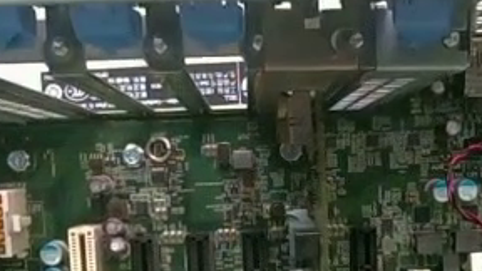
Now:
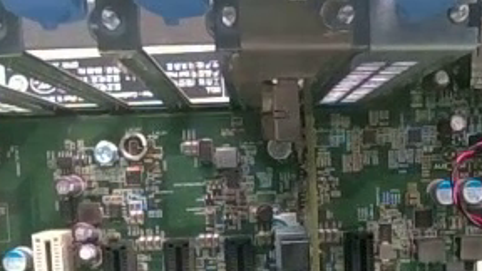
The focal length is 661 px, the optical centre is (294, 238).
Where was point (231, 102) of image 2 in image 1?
[249, 110]
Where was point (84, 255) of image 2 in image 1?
[114, 247]
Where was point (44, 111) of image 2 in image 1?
[78, 117]
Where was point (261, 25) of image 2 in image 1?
[285, 51]
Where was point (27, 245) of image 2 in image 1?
[62, 238]
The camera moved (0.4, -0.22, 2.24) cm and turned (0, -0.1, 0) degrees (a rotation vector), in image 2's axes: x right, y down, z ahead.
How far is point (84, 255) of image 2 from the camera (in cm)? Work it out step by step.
Same point in image 1: (114, 247)
Lens distortion: small
With the camera's turn undone = (114, 247) rotated by (0, 0.1, 0) degrees = (115, 247)
Disparity in x = 115 − 84 = 31 px
Pixels from centre = 115 − 294 = -179 px
Depth = (focal length × move right − pixels from centre × move ahead) ÷ disparity = (661 × 0.4 − (-179) × 2.24) ÷ 31 = (264.4 − (-400.96)) ÷ 31 = 665.36 ÷ 31 = 21.5 cm
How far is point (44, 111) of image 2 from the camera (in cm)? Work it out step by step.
Same point in image 1: (78, 117)
Lens distortion: small
With the camera's turn undone = (78, 117) rotated by (0, 0.1, 0) degrees = (79, 117)
Disparity in x = 79 − 44 = 35 px
Pixels from centre = 79 − 294 = -215 px
Depth = (focal length × move right − pixels from centre × move ahead) ÷ disparity = (661 × 0.4 − (-215) × 2.24) ÷ 35 = (264.4 − (-481.6)) ÷ 35 = 746 ÷ 35 = 21.3 cm
